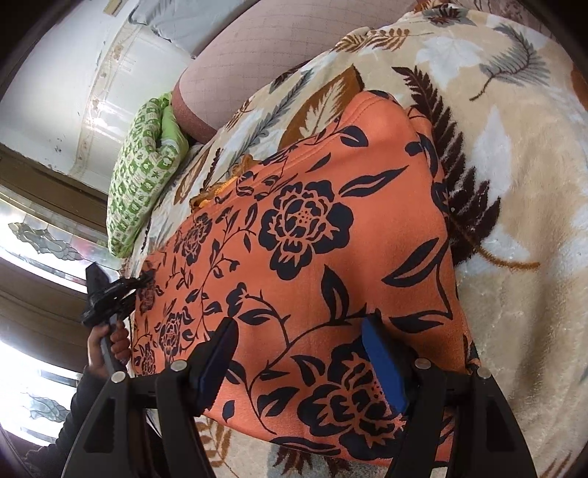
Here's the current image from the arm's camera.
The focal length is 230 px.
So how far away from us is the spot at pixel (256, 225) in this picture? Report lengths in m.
0.197 m
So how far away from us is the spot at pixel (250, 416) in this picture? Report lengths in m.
0.125 m
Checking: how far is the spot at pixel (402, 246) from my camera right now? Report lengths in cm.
10.9 cm
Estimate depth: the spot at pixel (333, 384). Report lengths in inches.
4.2 in
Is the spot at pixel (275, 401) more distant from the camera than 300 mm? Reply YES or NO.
NO
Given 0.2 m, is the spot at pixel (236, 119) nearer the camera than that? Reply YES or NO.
NO
